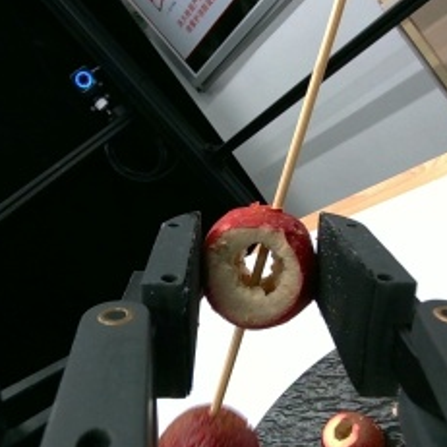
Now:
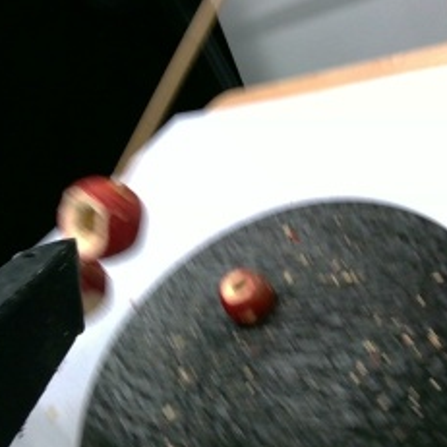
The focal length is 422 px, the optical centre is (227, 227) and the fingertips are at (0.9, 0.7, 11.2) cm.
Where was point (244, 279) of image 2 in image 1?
[349, 426]
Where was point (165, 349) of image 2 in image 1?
out of view
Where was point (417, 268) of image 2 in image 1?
out of view
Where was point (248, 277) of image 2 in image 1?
[354, 423]
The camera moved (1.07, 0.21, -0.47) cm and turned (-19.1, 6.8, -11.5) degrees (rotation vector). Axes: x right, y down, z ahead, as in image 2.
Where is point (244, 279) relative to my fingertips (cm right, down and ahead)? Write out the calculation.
In image 1: (349, 426)
Lens distortion: small
With the camera's turn undone = (349, 426) rotated by (19.1, -6.8, 11.5) degrees = (264, 284)
Shift in x = 264 − 244 = 20 px
Pixels from centre = 264 − 227 = 37 px
Depth = (focal length × move right − pixels from centre × move ahead) ÷ shift = (422 × 1.07 − 37 × (-0.47)) ÷ 20 = (451.54 − (-17.39)) ÷ 20 = 468.93 ÷ 20 = 23.4 cm
Right of the camera = (x − centre x) × depth ÷ focal length = (244 − 227) × 23.4 ÷ 422 = 0.9 cm
Down from the camera = (y − centre y) × depth ÷ focal length = (279 − 227) × 23.4 ÷ 422 = 2.9 cm
From the fingertips = (right, down, depth) − fingertips = (0.9, 2.9, 23.4) − (0.9, 0.7, 11.2) = (0.0, 2.2, 12.2) cm
Between the fingers? no
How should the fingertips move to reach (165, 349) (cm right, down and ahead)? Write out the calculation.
In image 1: out of view, so can't triangulate
Depth by eye ≈ 24.9 cm
Right of the camera = (x − centre x) × depth ÷ focal length = (165 − 227) × 24.9 ÷ 422 = -3.7 cm
Down from the camera = (y − centre y) × depth ÷ focal length = (349 − 227) × 24.9 ÷ 422 = 7.2 cm
From the fingertips = (right, down, depth) − fingertips = (-3.7, 7.2, 24.9) − (0.9, 0.7, 11.2) = (-4.6, 6.5, 13.7) cm
Between the fingers? no
